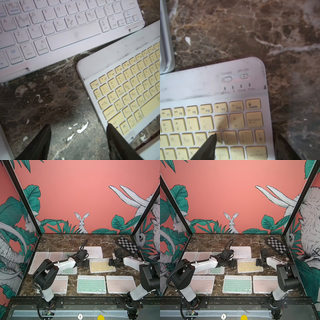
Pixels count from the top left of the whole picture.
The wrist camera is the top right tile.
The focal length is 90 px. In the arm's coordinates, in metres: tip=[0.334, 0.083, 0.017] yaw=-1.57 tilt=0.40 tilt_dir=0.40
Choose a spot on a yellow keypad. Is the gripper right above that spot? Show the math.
Yellow keypad: at (170, 129)
Going straight down, the gripper lands at: (244, 138)
Error right in the image ≈ -0.087 m
Error up in the image ≈ 0.001 m
Image right, in the arm's axes = (cos(yaw), sin(yaw)) = (cos(-1.57), sin(-1.57)) = (0.001, -1.000)
Image up, in the arm's axes = (-sin(yaw), cos(yaw)) = (1.000, 0.001)
Move = error right × image right + error up × image up = -0.087 × (0.001, -1.000) + 0.001 × (1.000, 0.001) = (0.001, 0.087) m
Target = tip + move = (0.334, 0.083) + (0.001, 0.087) = (0.335, 0.170) m
Distance to move = √(0.001² + 0.087²) = 0.087 m
Lined up (within 0.02 m)? 0.087 ≥ 0.02, so no
